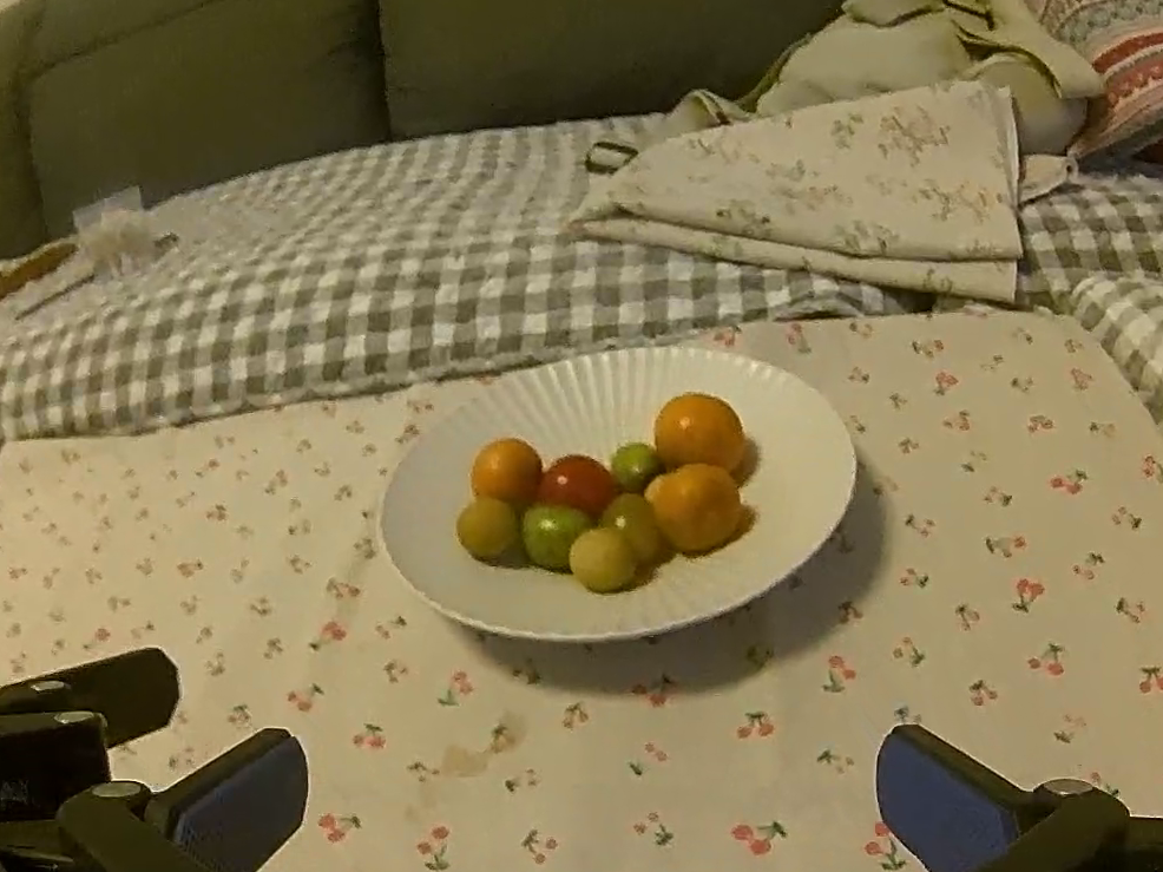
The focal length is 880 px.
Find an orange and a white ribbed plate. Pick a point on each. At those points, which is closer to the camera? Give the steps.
Orange: at (700, 428), depth: about 39.1 cm
White ribbed plate: at (595, 402), depth: about 46.3 cm
Comparison: 39.1 < 46.3
Answer: orange
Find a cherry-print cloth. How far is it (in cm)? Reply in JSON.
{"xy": [1020, 583], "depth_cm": 33.3}
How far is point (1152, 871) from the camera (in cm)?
7.4
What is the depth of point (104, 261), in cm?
73.8
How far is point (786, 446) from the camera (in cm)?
40.0
